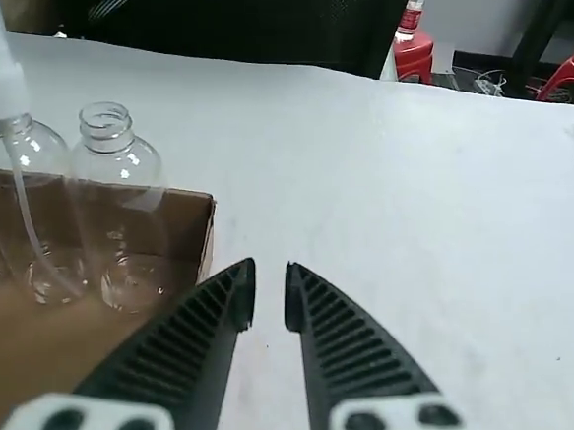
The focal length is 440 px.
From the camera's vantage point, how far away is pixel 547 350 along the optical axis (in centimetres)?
26.7

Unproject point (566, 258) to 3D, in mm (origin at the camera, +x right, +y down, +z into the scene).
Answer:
(207, 32, 331)

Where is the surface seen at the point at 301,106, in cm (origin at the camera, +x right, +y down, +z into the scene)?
(1.5, -11.1, 45.5)

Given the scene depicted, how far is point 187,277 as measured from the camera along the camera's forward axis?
10.64 inches

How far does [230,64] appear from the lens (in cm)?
50.7

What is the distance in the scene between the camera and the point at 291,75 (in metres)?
0.505

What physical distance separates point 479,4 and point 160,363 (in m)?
2.149

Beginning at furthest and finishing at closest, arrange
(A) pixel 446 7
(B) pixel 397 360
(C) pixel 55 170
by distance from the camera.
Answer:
1. (A) pixel 446 7
2. (C) pixel 55 170
3. (B) pixel 397 360

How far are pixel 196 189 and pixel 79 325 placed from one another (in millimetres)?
134

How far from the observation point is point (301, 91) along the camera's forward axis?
481mm

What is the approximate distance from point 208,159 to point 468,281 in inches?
8.67

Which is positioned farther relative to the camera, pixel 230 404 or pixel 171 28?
pixel 171 28

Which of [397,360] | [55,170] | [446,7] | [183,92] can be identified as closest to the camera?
[397,360]

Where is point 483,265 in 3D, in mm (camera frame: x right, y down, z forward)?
(139, 36, 315)

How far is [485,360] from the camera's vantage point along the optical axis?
258mm

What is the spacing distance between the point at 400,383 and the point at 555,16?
2.073 meters

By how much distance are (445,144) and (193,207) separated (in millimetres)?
287

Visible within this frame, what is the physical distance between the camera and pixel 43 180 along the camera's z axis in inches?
7.45

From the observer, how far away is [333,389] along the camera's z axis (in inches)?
3.28

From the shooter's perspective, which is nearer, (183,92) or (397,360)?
(397,360)

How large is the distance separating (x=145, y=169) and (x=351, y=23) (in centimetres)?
40.9

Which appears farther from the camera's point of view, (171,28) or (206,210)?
(171,28)

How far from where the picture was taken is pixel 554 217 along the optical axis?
36.5 centimetres
